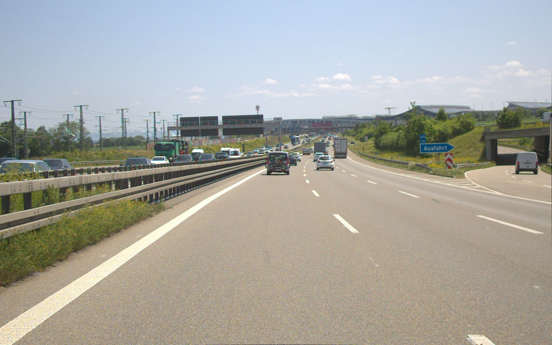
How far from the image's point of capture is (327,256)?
1523 cm

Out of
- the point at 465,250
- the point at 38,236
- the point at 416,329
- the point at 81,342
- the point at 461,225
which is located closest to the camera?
the point at 81,342

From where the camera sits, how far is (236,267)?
1357 centimetres

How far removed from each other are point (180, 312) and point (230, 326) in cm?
105

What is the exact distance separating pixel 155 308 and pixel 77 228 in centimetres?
568

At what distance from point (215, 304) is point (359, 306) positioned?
1.49 meters

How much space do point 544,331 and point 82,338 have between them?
4.06 m

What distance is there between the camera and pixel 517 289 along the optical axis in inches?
455

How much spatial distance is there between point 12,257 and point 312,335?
4.88 metres

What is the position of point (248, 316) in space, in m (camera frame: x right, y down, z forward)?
(-0.24, 1.40, 9.40)

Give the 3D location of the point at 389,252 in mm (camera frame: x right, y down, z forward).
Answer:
(1851, 1333, 15816)

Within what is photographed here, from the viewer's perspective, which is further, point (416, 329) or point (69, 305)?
point (69, 305)

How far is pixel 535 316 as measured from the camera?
9645 millimetres

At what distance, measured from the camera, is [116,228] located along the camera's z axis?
18164 mm

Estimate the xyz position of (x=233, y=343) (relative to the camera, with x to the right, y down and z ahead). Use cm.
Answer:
(-34, 143, 812)

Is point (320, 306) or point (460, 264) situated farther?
point (460, 264)

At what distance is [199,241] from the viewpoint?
1747cm

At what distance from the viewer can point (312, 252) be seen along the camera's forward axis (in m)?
15.8

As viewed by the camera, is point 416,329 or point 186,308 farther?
point 186,308

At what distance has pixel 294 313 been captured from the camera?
31.6 feet

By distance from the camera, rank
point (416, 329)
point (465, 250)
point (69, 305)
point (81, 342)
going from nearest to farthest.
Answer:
point (81, 342)
point (416, 329)
point (69, 305)
point (465, 250)

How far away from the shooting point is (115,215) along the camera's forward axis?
18.2 meters

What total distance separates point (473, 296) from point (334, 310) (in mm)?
1955
